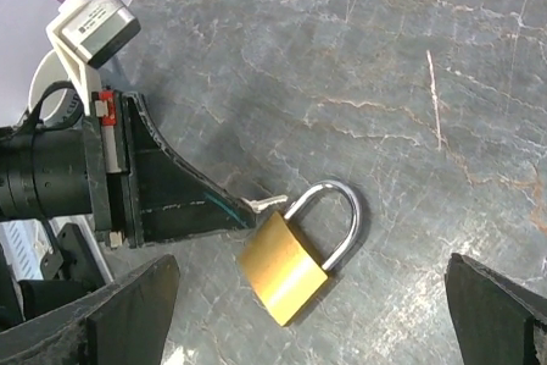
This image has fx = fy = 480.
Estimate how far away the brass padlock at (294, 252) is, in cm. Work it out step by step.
Actual size ≈ 10.0 cm
Edges: (256, 294), (352, 190)
Apparent size = sqrt((352 - 256)^2 + (294 - 190)^2) = 142 px
Distance = focal length * actual size / apparent size = 480 * 10.0 / 142 = 33.8 cm
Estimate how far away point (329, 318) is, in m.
0.322
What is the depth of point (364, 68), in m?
0.339
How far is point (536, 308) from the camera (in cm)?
9.9
